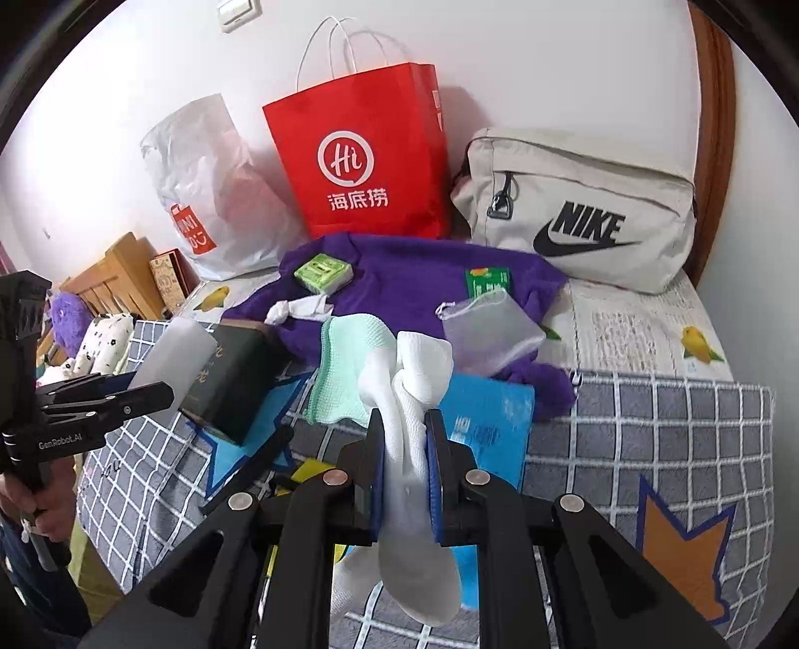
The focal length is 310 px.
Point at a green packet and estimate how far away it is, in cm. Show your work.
Position in the image: (481, 280)
Endpoints: (466, 284), (510, 277)
Apparent size = √((510 − 466)² + (284 − 277)²) = 45 px
Physical size ≈ 5.5 cm
Depth = focal length × physical size / apparent size = 310 × 5.5 / 45 = 37.9 cm
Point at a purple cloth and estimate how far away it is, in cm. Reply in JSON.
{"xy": [403, 278], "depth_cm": 40.2}
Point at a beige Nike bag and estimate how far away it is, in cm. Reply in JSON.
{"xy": [605, 210], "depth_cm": 28.8}
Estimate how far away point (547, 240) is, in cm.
33.3
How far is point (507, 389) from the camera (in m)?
0.205
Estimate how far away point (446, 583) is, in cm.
8.4
